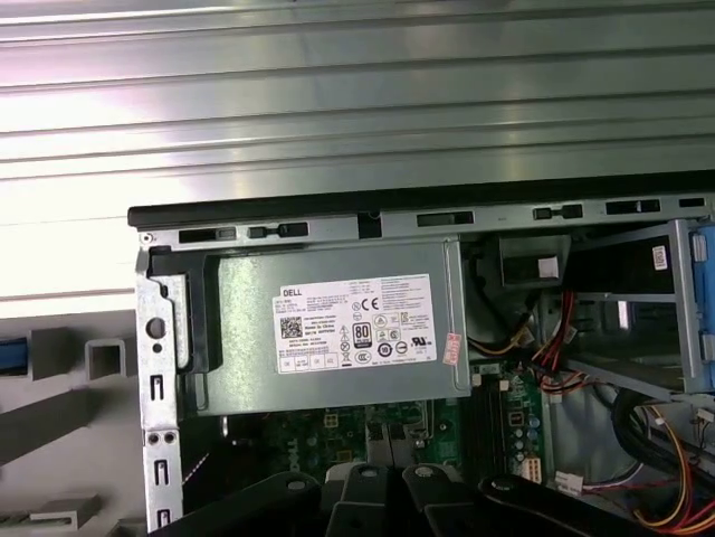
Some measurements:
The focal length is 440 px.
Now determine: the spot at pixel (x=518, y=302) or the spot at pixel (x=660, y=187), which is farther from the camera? spot at pixel (x=518, y=302)
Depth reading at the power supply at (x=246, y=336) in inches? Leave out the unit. 8.4
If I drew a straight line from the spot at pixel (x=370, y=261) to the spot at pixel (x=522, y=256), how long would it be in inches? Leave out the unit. 3.0
